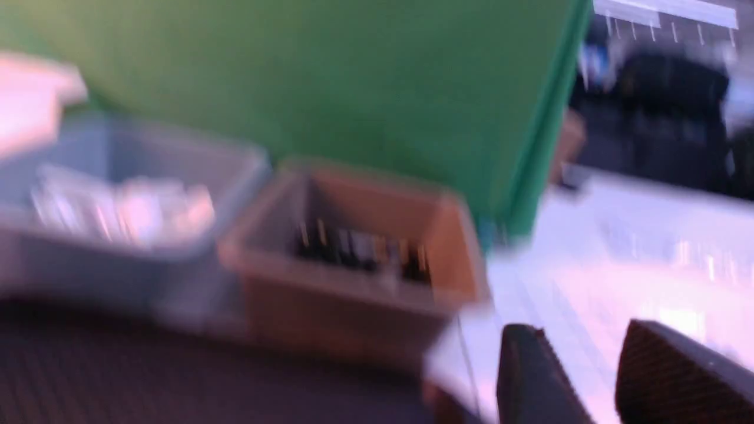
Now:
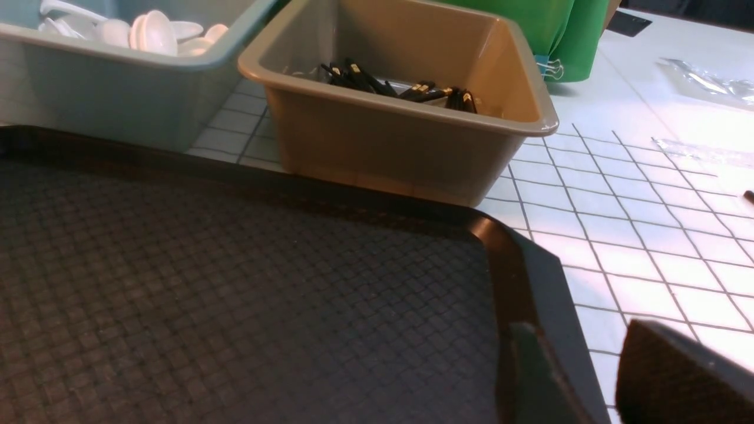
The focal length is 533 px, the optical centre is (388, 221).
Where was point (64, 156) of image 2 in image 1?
[42, 332]
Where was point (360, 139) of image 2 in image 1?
[317, 319]
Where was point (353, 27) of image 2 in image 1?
[320, 199]
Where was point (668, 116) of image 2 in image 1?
[604, 278]
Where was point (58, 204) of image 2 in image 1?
[32, 384]
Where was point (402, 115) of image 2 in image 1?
[354, 302]
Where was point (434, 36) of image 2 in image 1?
[392, 209]
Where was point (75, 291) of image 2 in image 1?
out of view
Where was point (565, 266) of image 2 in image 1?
out of view
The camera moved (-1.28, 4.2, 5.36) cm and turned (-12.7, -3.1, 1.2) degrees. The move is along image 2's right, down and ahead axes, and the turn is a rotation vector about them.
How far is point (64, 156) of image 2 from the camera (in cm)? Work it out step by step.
In image 1: (42, 332)
Lens distortion: small
With the camera's turn undone = (42, 332) rotated by (12.7, 3.1, -1.2) degrees = (90, 217)
Parallax in y = 217 − 156 = 61 px
Pixels from centre = 217 − 221 = -4 px
Depth = (focal length × move down − pixels from centre × move ahead) / parallax = (533 × 4.2 − (-4) × 5.36) / 61 = (2238.6 − (-21.44)) / 61 = 2260.04 / 61 = 37.0 cm
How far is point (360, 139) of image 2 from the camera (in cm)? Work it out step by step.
In image 1: (317, 319)
Lens distortion: small
With the camera's turn undone = (317, 319) rotated by (12.7, 3.1, -1.2) degrees = (348, 201)
Parallax in y = 201 − 139 = 62 px
Pixels from centre = 201 − 221 = -20 px
Depth = (focal length × move down − pixels from centre × move ahead) / parallax = (533 × 4.2 − (-20) × 5.36) / 62 = (2238.6 − (-107.2)) / 62 = 2345.8 / 62 = 37.8 cm
